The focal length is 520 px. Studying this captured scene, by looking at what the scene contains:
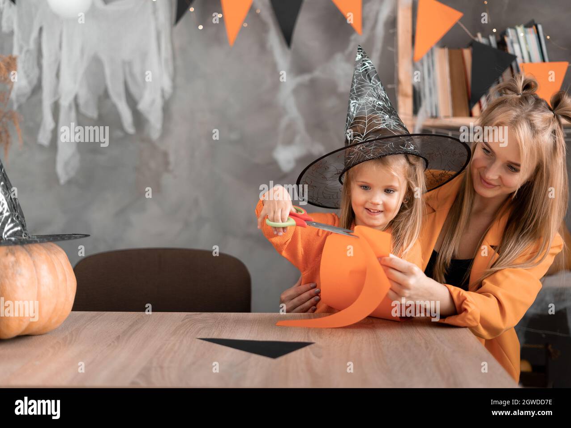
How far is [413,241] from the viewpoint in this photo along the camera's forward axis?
129cm

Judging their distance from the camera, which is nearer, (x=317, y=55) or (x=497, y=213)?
(x=497, y=213)

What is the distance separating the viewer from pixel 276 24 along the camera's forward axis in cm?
237

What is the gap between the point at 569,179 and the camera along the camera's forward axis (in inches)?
93.3

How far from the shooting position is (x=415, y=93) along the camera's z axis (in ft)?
7.58

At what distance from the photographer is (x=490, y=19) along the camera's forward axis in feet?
7.63

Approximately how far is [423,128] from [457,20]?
19.9 inches

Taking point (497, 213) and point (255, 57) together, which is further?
point (255, 57)

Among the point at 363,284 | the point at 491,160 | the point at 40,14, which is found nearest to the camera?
the point at 363,284

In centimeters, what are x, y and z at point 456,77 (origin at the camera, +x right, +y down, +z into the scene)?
(73, -58, 221)

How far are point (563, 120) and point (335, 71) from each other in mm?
970

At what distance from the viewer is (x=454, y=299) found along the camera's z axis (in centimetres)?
109

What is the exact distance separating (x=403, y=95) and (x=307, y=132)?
468mm

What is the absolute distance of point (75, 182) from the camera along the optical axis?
244cm

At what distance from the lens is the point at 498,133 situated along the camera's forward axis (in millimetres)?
1339

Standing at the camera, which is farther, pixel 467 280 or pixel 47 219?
pixel 47 219

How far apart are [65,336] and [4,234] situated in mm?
226

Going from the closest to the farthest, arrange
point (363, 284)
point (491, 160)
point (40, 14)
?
point (363, 284), point (491, 160), point (40, 14)

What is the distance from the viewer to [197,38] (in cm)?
238

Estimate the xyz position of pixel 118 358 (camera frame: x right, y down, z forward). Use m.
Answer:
(-0.28, 0.24, 0.88)

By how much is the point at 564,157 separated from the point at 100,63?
77.1 inches

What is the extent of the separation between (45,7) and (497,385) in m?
2.44

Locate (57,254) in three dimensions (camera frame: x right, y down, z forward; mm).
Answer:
(-445, 80, 1007)
